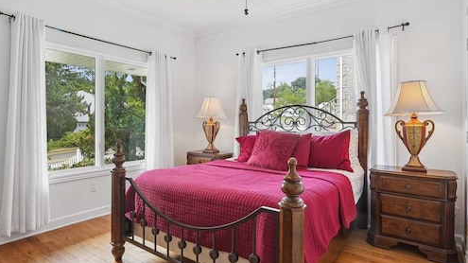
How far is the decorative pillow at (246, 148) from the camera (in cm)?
345.9
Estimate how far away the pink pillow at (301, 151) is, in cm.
293.8
